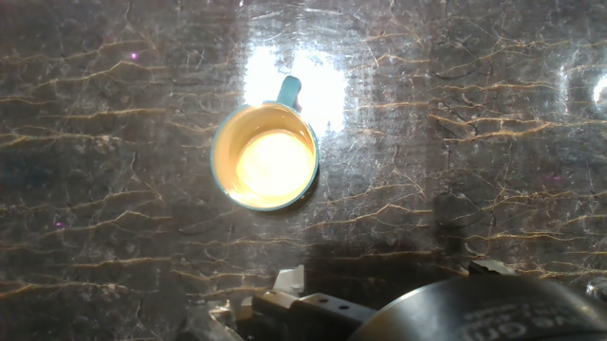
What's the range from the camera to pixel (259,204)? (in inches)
About 14.0in.
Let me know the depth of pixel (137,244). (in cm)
About 42.6cm.
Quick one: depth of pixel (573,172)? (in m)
About 0.423m.
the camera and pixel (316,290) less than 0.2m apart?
No.
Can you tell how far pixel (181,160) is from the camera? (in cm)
About 42.5cm.
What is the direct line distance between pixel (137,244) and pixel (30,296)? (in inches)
About 4.7in.
